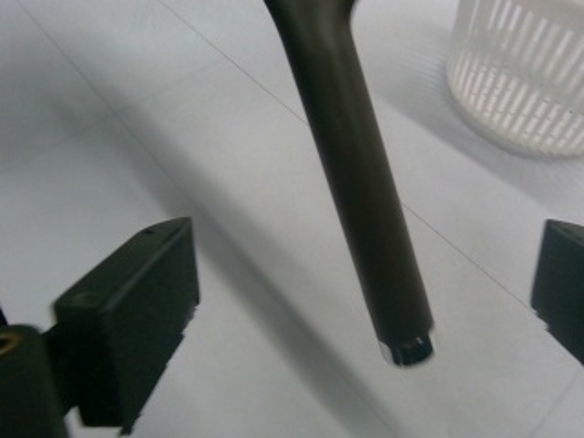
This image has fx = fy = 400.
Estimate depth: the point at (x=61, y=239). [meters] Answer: 0.235 meters
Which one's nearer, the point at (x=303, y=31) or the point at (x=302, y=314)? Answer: the point at (x=303, y=31)
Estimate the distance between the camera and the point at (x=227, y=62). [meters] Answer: 0.307 meters
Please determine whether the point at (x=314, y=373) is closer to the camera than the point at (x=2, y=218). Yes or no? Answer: yes
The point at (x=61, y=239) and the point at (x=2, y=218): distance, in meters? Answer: 0.042 meters
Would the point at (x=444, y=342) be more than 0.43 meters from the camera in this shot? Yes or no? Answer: no
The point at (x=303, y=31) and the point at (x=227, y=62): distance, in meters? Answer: 0.229 meters
